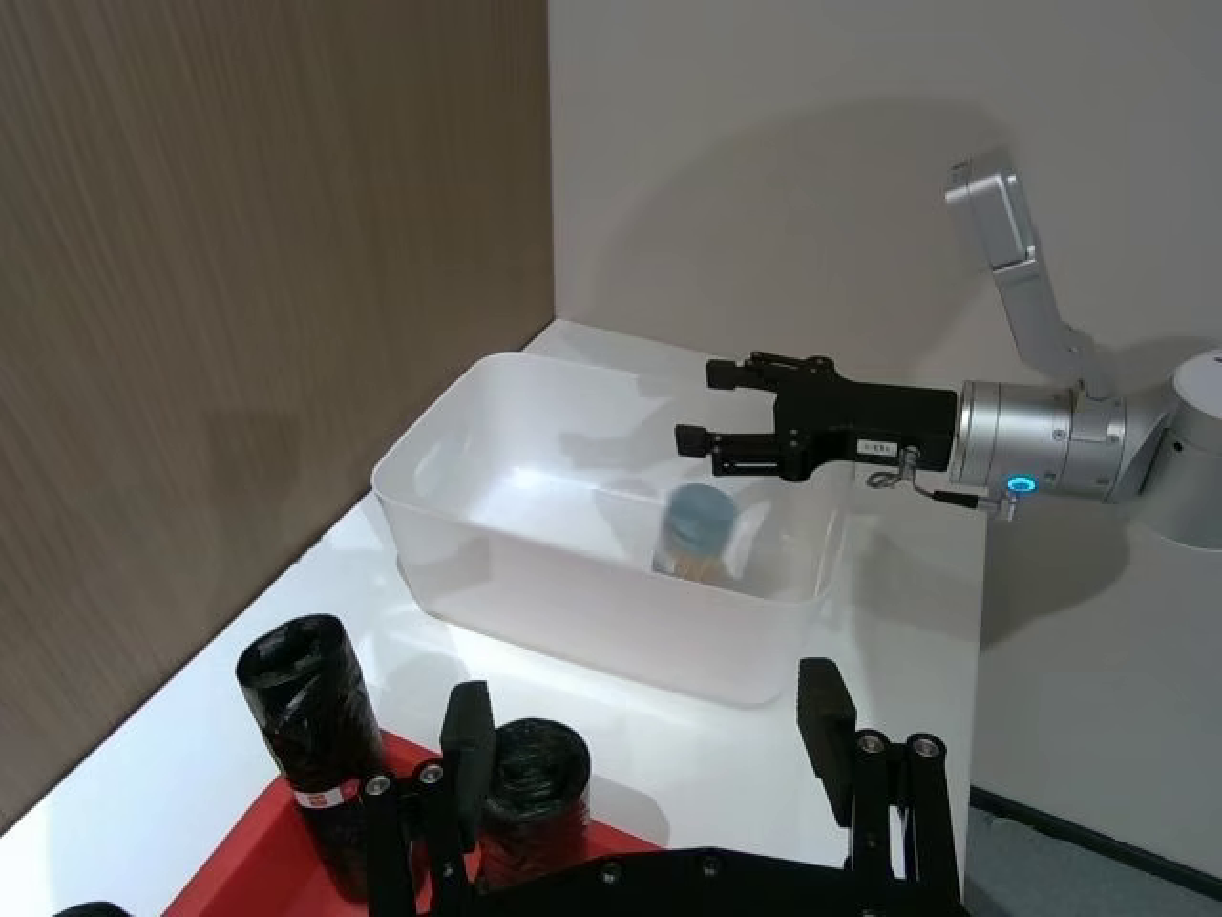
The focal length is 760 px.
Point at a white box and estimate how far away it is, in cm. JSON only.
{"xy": [524, 495], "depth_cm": 64.5}
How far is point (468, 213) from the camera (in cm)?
68.0
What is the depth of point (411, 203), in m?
0.602
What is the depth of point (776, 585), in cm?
57.8
